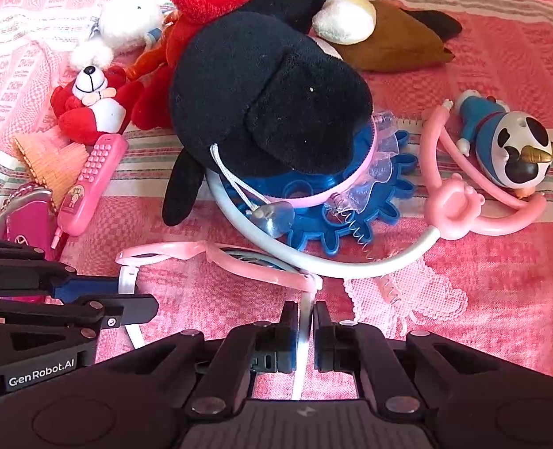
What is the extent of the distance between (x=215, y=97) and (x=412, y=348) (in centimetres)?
12.2

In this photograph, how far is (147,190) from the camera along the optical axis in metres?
0.239

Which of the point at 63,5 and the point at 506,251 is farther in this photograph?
the point at 63,5

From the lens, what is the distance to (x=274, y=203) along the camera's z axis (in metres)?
0.183

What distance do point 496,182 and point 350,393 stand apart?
0.151m

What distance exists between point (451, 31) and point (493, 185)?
0.184 metres

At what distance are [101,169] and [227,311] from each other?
159 millimetres

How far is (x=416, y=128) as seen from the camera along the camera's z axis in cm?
20.5

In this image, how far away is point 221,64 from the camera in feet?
0.433

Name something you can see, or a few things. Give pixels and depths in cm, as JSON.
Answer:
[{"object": "pink cloth", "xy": [540, 319], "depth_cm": 13.9}, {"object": "grey tube", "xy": [341, 268], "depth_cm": 15.9}, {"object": "black plush", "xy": [262, 111], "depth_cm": 13.0}]

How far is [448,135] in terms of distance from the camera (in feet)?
0.602

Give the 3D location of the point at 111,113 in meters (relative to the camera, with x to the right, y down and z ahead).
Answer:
(-0.151, -0.100, 0.261)

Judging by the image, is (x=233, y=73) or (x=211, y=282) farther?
(x=211, y=282)

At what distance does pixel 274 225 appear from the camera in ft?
0.598

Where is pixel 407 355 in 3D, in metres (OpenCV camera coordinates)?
(0.035, 0.035, 0.079)

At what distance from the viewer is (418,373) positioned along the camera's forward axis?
7.0cm

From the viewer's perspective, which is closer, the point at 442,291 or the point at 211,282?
the point at 442,291

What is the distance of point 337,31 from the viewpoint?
142mm
